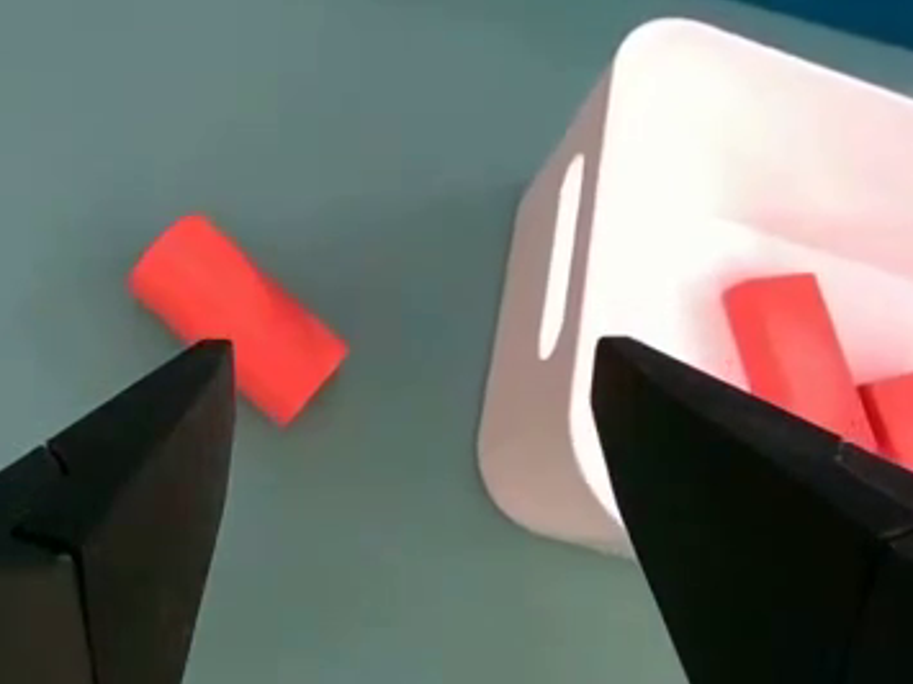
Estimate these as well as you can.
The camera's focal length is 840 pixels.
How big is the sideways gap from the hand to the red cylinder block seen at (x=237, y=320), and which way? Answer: 0.042 meters to the left.
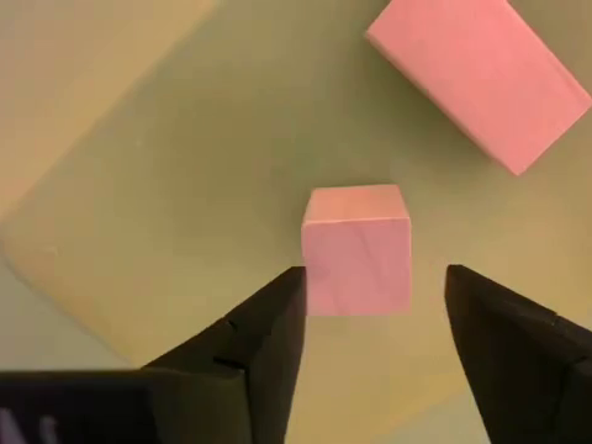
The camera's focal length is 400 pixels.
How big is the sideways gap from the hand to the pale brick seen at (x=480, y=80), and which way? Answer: 0.026 meters to the right.
